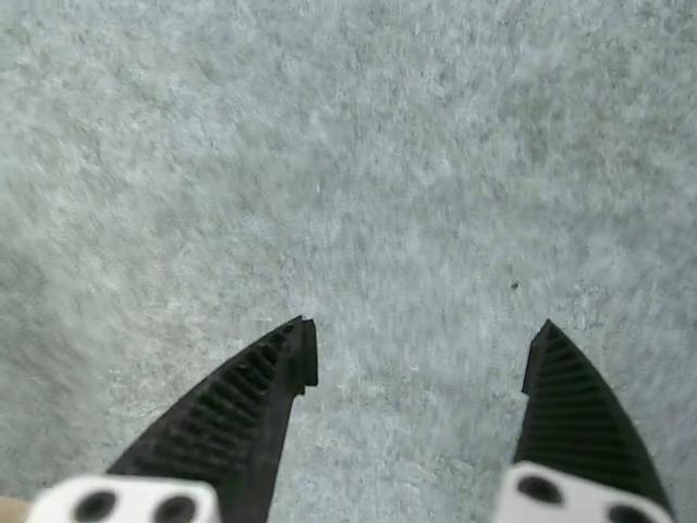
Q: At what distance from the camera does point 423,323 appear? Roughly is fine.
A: Its depth is about 22 centimeters.
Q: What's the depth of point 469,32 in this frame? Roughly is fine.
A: Its depth is about 19 centimeters.
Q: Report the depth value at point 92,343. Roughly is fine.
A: Roughly 24 centimeters.
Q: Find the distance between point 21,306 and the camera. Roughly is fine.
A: Maybe 24 centimeters.
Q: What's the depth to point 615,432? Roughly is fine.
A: It's 9 centimeters away.
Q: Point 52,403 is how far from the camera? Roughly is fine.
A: Point 52,403 sits about 25 centimeters away.
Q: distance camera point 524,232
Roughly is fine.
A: Its depth is about 21 centimeters.
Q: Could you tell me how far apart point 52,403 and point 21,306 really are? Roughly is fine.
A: About 5 centimeters.
